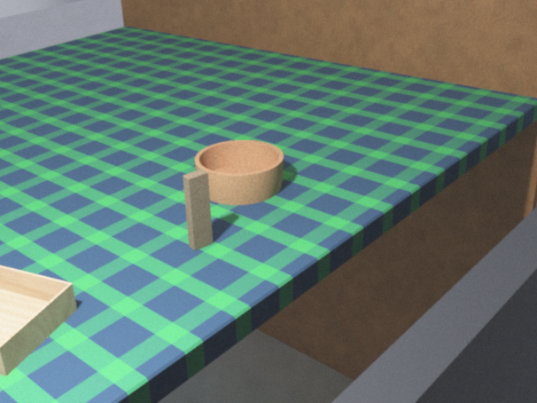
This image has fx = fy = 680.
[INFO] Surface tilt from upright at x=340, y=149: 90°
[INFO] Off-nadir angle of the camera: 63°
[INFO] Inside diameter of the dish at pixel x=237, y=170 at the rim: 9.2 cm
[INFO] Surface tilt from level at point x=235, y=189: 86°
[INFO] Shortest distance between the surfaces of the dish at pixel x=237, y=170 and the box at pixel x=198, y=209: 7.5 cm
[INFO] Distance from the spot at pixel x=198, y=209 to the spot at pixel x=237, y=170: 17.4 cm
